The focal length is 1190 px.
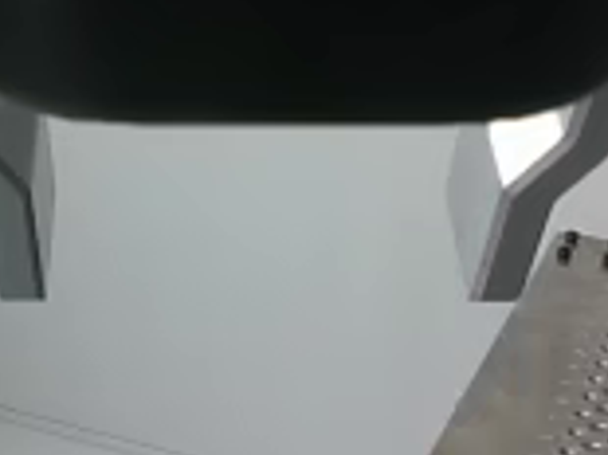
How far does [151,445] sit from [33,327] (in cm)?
24.9

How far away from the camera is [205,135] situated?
151.5 centimetres

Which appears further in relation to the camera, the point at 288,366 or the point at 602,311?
the point at 288,366

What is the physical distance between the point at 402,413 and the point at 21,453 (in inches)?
23.65

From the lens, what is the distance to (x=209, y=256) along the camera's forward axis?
1588 millimetres

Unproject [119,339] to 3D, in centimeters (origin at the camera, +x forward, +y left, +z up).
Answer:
(170.6, 26.6, -16.2)

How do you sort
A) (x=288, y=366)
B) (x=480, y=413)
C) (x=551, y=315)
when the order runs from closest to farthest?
(x=480, y=413), (x=551, y=315), (x=288, y=366)

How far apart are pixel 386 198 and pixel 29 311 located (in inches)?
24.11

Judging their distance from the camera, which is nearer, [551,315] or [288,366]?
[551,315]

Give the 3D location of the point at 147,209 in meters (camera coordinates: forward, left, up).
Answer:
(1.595, 0.211, 0.024)

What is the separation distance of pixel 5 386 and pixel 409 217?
0.749 metres

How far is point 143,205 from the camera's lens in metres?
1.598

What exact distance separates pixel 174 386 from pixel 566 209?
628mm

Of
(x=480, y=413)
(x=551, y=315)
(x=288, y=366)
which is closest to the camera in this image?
(x=480, y=413)

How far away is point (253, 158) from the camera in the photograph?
1.502m

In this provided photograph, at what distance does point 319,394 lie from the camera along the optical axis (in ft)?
5.294

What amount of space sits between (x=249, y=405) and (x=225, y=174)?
1.140ft

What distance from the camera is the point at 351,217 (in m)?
1.484

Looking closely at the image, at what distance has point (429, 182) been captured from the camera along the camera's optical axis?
1.426 m

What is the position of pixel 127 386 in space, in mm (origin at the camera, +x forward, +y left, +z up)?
(1738, 259, -234)

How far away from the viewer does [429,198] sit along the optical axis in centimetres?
143.4

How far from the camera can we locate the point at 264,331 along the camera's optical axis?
160.5 cm
